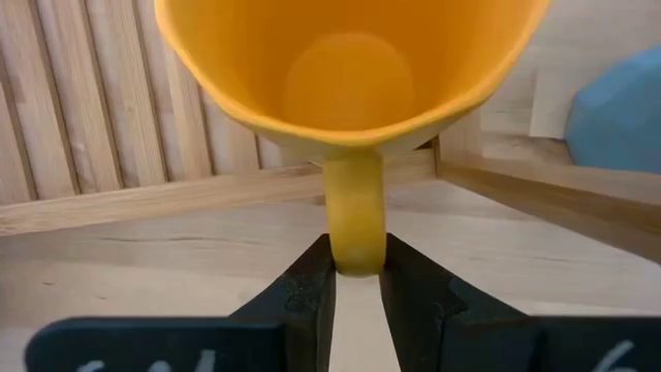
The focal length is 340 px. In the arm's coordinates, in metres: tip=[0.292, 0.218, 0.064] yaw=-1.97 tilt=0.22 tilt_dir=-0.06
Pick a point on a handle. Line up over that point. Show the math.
Handle: pixel (354, 171)
Going straight down, the gripper lands at: (361, 244)
Offset right in the picture ≈ -0.002 m
Offset up in the picture ≈ 0.026 m
Picture right, in the arm's axes = (cos(yaw), sin(yaw)) = (cos(-1.97), sin(-1.97)) = (-0.389, -0.921)
Picture up, in the arm's axes = (-sin(yaw), cos(yaw)) = (0.921, -0.389)
Move = offset right × picture right + offset up × picture up = -0.002 × (-0.389, -0.921) + 0.026 × (0.921, -0.389) = (0.025, -0.008) m
New position = tip + move = (0.292, 0.218) + (0.025, -0.008) = (0.317, 0.210) m
Distance to move = √(0.025² + (-0.008)²) = 0.026 m
Already lined up (within 0.02 m)? 0.026 ≥ 0.02, so no
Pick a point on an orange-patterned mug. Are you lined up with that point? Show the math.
Orange-patterned mug: pixel (347, 76)
Going straight down, the gripper lands at: (361, 244)
Offset right in the picture ≈ -0.007 m
Offset up in the picture ≈ 0.060 m
Picture right, in the arm's axes = (cos(yaw), sin(yaw)) = (cos(-1.97), sin(-1.97)) = (-0.389, -0.921)
Picture up, in the arm's axes = (-sin(yaw), cos(yaw)) = (0.921, -0.389)
Move = offset right × picture right + offset up × picture up = -0.007 × (-0.389, -0.921) + 0.060 × (0.921, -0.389) = (0.058, -0.017) m
New position = tip + move = (0.292, 0.218) + (0.058, -0.017) = (0.350, 0.201) m
Distance to move = √(0.058² + (-0.017)²) = 0.060 m
Lined up (within 0.02 m)? 0.060 ≥ 0.02, so no
